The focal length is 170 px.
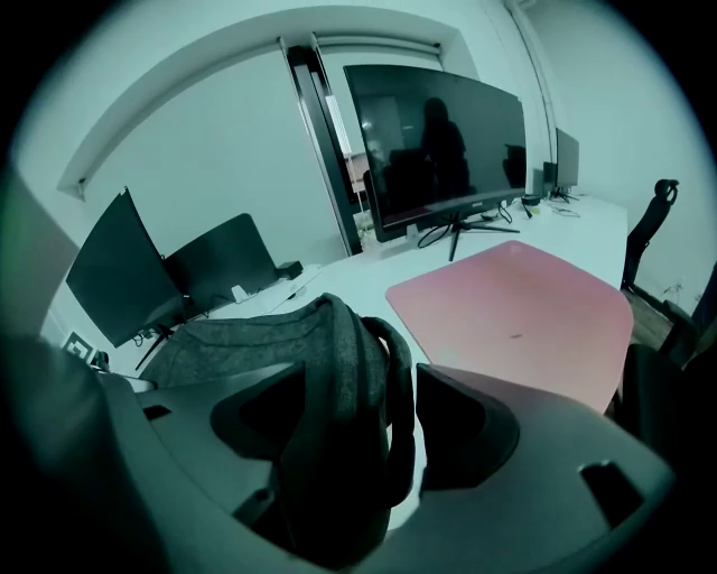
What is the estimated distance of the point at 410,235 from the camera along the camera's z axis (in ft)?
1.857

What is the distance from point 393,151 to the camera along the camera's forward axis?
0.958ft

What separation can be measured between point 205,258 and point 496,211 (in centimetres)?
113.8

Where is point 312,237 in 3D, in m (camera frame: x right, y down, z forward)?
(-0.198, -0.205, 0.693)

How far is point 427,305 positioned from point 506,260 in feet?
0.813

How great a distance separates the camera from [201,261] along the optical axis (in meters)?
0.419

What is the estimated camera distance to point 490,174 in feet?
1.184

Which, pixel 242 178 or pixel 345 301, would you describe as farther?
pixel 242 178

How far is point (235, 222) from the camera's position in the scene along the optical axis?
412mm

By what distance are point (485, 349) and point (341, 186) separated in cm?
79.2

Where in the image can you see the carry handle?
(396, 369)

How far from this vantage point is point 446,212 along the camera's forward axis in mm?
392

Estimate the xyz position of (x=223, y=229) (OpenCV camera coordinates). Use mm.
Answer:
(-396, -164, 407)

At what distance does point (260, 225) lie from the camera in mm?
609

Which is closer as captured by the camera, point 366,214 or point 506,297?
point 506,297

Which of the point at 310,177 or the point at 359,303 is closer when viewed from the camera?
the point at 359,303

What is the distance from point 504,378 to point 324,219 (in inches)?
28.67

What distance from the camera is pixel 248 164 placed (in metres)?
0.493
